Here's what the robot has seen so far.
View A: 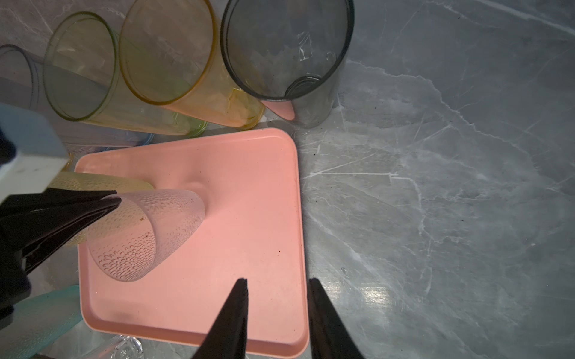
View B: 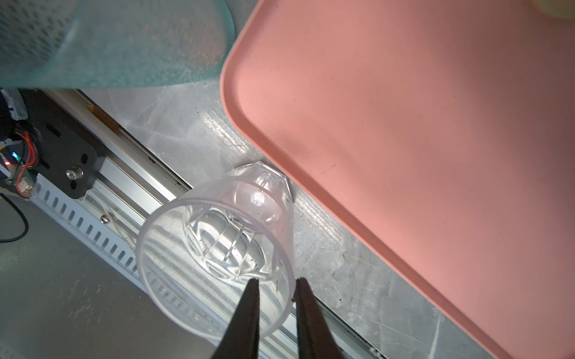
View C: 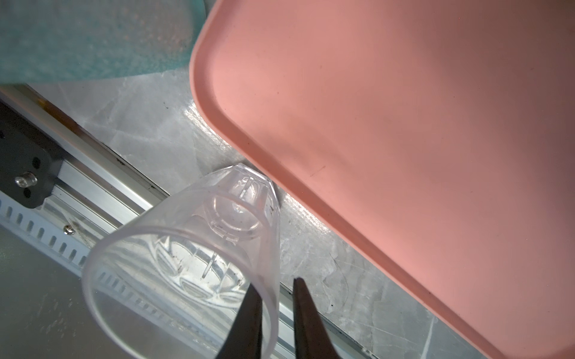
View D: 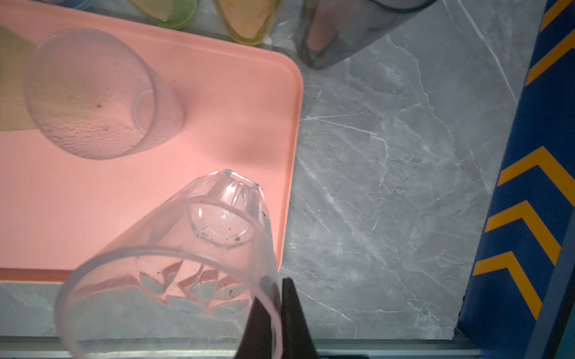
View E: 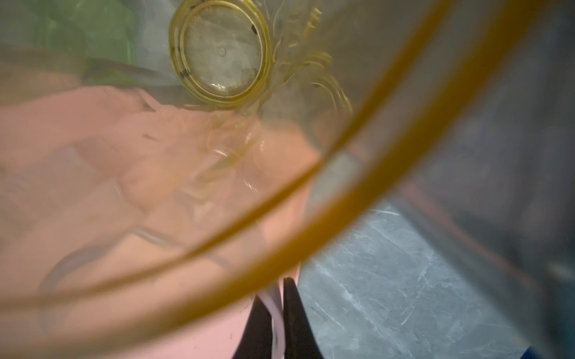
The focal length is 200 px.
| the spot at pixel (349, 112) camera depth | 0.149 m. |
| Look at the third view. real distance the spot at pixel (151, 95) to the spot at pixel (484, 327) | 0.332 m. |
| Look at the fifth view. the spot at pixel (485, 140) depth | 0.165 m. |
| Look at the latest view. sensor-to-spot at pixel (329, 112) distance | 0.148 m. |
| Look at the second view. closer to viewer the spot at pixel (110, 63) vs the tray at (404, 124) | The spot at pixel (110, 63). |
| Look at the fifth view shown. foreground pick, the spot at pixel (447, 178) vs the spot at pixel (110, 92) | The spot at pixel (110, 92). |
